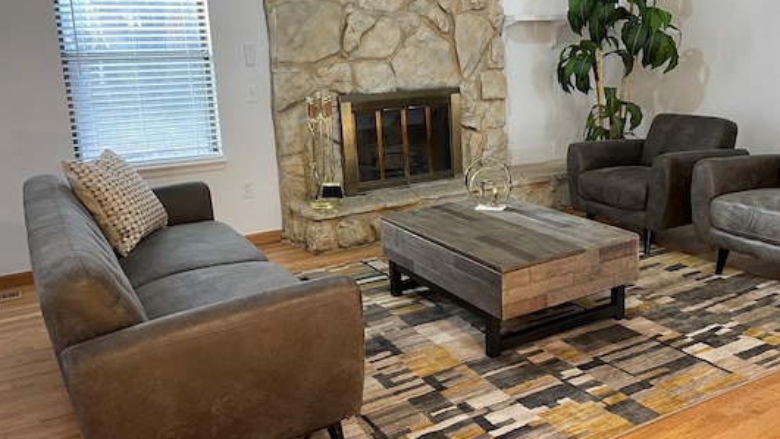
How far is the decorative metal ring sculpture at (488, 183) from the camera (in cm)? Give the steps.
Edge pixels: (488, 156), (488, 211)
True size: about 29.5 cm
Size in pixels = 211 - 156 = 55 px
Focal length: about 660 px
Distance = focal length * true size / size in pixels = 660 * 29.5 / 55 = 354.0 cm
